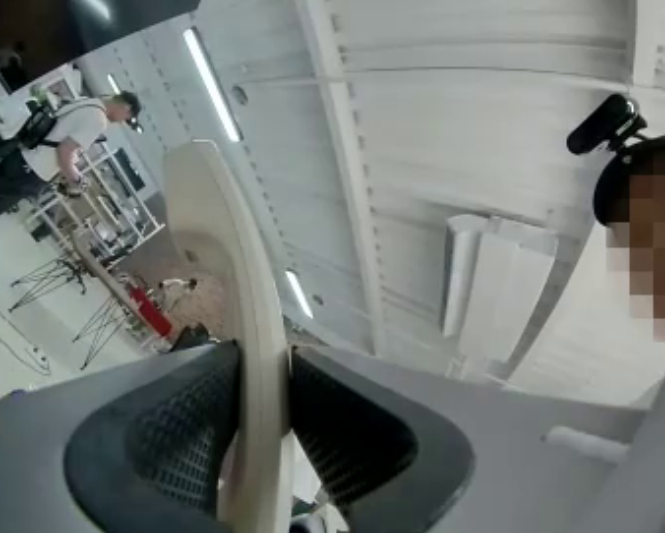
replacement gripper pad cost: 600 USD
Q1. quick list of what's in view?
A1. Two black gripper fingers, a long cream curved object, people wearing head-mounted gear, ceiling lights, and white racks or frames.

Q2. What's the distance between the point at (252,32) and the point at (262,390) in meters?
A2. ~2.87 meters

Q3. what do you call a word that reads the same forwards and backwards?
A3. a palindrome

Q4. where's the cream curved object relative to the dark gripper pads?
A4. It's between the two dark pads, sticking up past them.

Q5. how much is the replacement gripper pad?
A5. 600 USD

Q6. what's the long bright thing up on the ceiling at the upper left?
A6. a strip light

